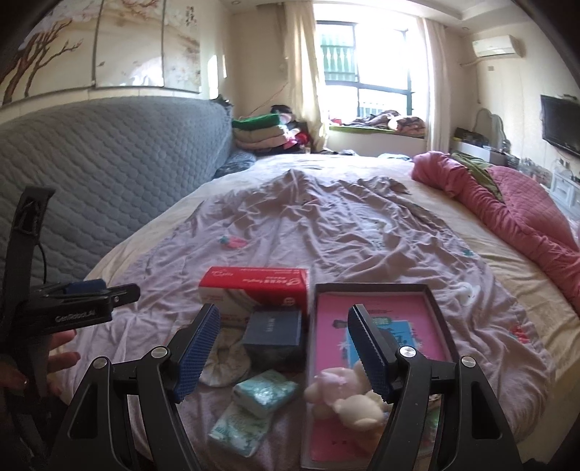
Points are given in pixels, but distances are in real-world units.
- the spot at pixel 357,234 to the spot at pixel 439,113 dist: 2909 mm
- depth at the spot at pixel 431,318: 323 mm
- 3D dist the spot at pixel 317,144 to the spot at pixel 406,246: 2295 mm
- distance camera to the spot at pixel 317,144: 2430 mm
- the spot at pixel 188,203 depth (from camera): 889 mm
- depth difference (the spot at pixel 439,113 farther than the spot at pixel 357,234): 1436 mm
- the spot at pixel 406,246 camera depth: 489 mm
